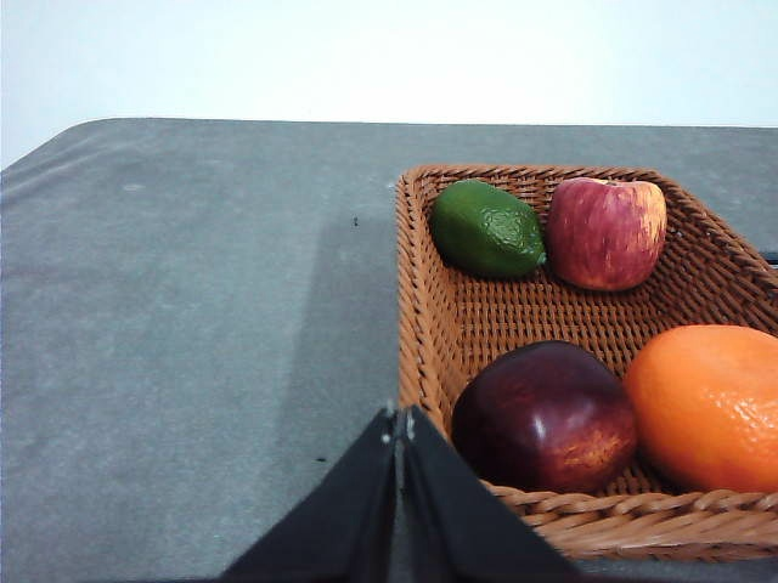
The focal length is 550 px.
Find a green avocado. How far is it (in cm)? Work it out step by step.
Location: (486, 227)
Edges: (433, 206), (544, 258)
Span in pixels = √((544 - 433)² + (258 - 206)²) = 123 px
Actual span ≈ 8.0 cm
Depth = focal length · actual span / span in pixels = 550 · 8.0 / 123 = 35.8 cm
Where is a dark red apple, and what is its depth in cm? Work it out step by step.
Location: (545, 417)
Edges: (454, 412), (636, 419)
Span in pixels = √((636 - 454)² + (419 - 412)²) = 182 px
Actual span ≈ 6.9 cm
Depth = focal length · actual span / span in pixels = 550 · 6.9 / 182 = 20.9 cm
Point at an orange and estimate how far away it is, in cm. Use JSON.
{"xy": [706, 403], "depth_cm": 20.6}
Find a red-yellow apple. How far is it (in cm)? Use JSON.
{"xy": [605, 232], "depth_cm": 32.5}
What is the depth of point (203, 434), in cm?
26.9
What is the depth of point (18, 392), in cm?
28.8
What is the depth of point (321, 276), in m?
0.395
